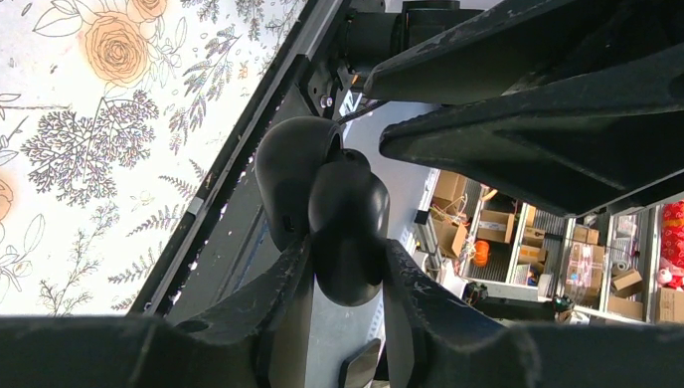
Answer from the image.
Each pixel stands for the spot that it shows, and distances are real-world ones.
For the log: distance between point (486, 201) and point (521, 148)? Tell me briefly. It's about 419.1 cm.
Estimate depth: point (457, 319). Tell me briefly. Close to 7.8 cm.
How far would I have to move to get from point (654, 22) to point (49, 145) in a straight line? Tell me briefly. Roughly 26.8 cm.
